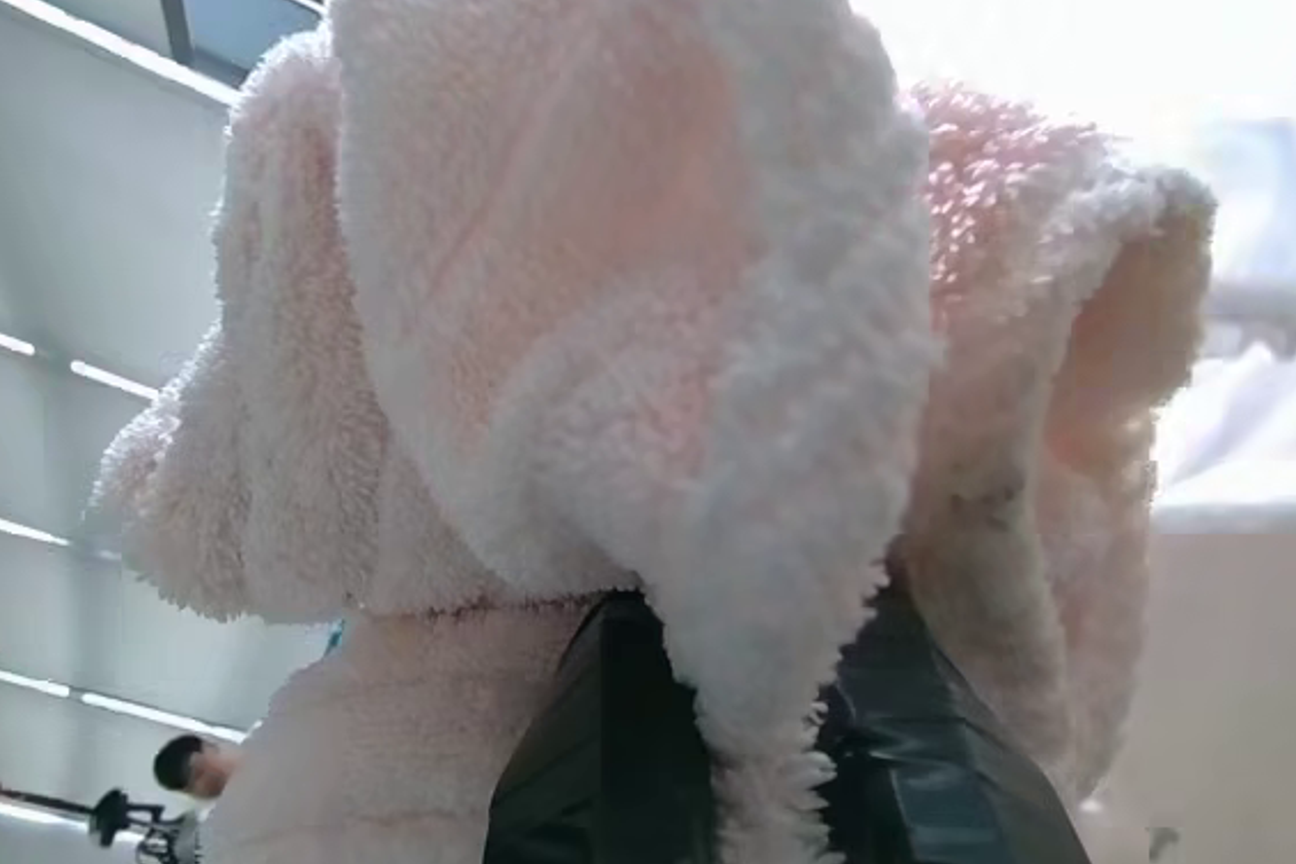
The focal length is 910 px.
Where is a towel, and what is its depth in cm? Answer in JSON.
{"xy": [602, 269], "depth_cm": 7.1}
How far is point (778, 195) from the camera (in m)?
0.061
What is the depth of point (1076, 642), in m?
0.095
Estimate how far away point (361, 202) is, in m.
0.080
